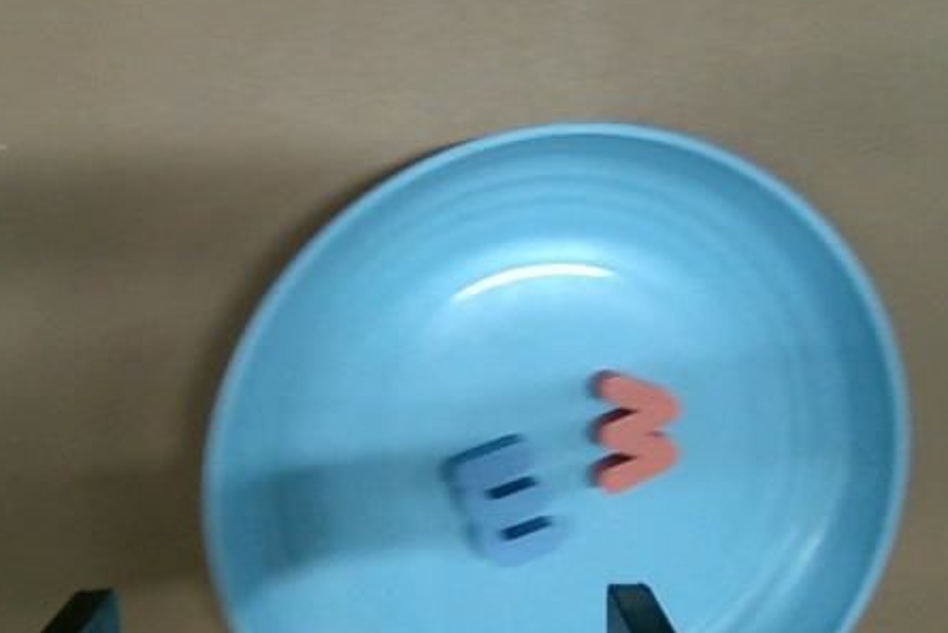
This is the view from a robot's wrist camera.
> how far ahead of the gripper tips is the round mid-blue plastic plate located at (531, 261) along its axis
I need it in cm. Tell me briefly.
7.6 centimeters from the fingertips.
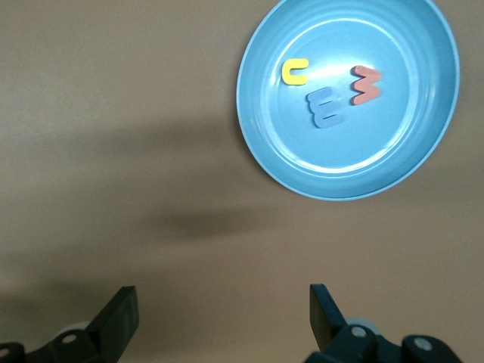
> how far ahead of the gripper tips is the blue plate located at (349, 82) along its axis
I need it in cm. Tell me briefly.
12.9 centimeters from the fingertips.
